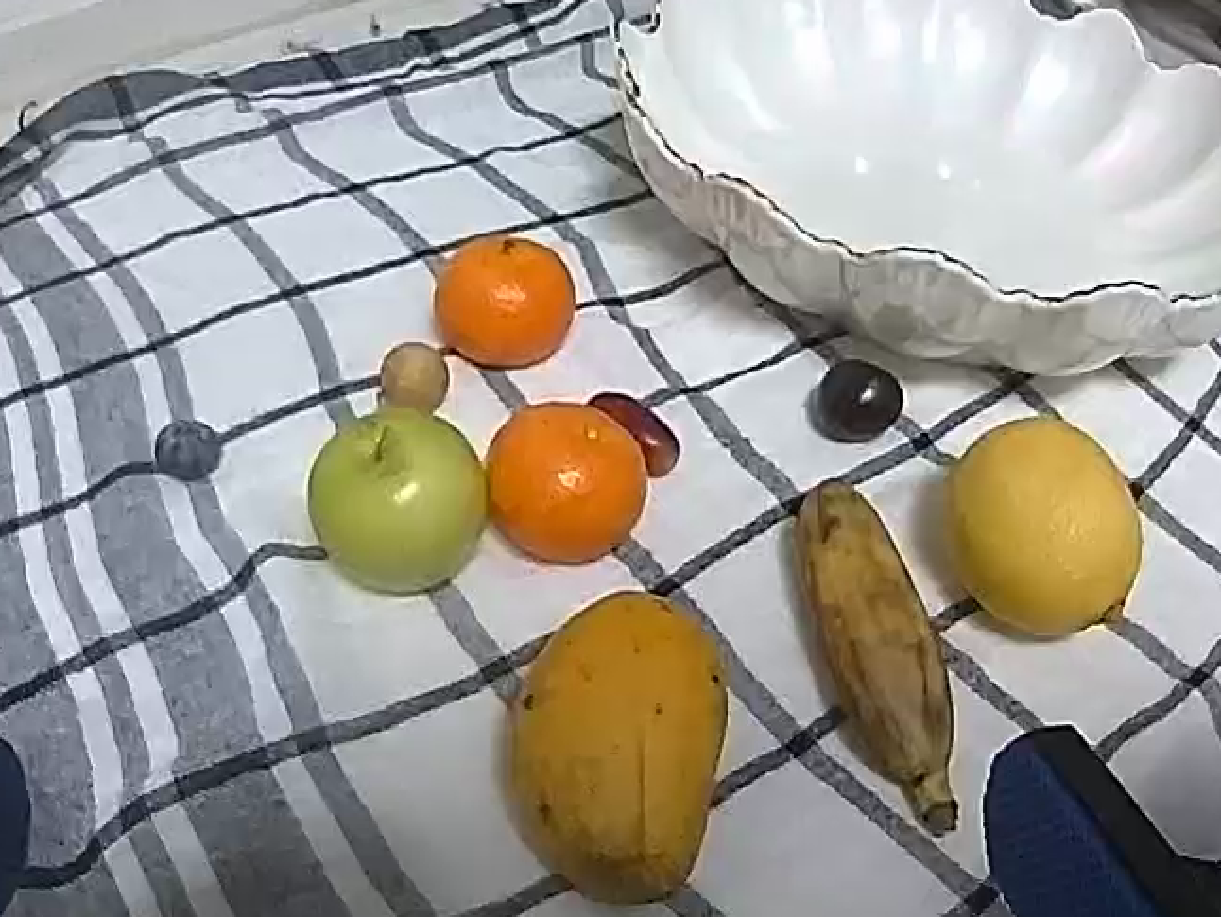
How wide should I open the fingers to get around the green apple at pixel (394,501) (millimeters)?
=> 48 mm
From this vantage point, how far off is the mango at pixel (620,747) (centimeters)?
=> 25.0 cm
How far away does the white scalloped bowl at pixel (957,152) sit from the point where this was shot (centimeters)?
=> 50.4 cm
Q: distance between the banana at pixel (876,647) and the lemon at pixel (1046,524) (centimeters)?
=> 5.7 cm
